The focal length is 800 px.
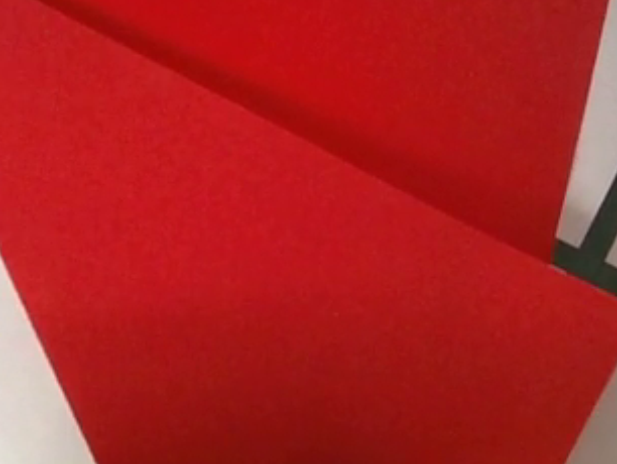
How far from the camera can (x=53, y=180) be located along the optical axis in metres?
0.10

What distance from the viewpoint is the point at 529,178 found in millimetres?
120

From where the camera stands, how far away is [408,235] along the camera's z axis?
0.370 ft

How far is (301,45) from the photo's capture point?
0.380ft

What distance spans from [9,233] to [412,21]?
0.215 feet

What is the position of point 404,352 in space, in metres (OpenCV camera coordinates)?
(0.013, 0.016, 0.110)

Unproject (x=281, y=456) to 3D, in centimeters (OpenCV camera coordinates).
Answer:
(-0.4, 3.0, 10.5)

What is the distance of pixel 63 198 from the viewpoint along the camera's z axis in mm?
102

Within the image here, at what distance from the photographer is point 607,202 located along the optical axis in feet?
0.39

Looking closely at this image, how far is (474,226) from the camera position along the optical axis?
11.8 centimetres

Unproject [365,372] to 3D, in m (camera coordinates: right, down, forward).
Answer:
(0.008, 0.019, 0.109)

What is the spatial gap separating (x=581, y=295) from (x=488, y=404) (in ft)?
0.07

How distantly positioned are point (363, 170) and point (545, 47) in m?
0.04

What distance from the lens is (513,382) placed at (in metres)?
0.11

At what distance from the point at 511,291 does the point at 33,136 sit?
0.225 ft

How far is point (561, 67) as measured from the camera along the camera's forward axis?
0.12m

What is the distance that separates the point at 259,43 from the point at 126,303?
4.2 centimetres

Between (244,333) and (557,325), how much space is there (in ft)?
0.14
